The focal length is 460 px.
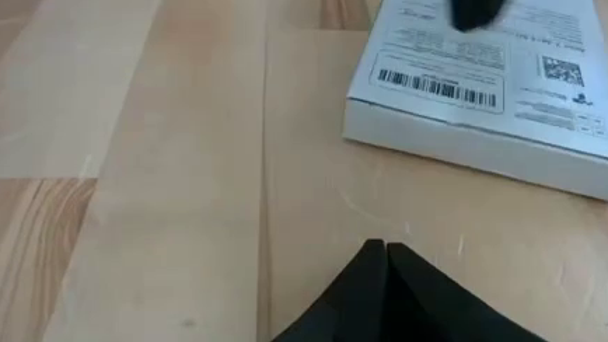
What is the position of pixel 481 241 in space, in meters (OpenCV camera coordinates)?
(0.047, 0.019, 0.115)

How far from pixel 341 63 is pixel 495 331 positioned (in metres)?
0.12

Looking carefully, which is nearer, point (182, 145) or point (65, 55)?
point (182, 145)

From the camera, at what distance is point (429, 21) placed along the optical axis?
0.509 ft

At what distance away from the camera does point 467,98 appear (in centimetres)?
12.8

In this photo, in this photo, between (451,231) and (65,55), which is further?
(65,55)

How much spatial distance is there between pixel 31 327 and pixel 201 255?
0.121ft

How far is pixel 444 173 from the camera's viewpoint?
0.13 m

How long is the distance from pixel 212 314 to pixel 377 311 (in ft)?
0.15

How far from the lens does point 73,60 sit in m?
0.17

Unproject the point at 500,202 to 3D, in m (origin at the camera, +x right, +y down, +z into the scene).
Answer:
(0.056, 0.009, 0.124)

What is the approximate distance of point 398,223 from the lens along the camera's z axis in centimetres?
11.9

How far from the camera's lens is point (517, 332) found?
0.202ft

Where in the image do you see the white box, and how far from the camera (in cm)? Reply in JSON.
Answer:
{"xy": [493, 70], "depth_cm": 13.8}

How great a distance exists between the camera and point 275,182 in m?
0.13

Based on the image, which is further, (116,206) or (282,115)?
(282,115)

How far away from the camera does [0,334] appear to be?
0.10 meters

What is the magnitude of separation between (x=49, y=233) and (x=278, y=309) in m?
0.06
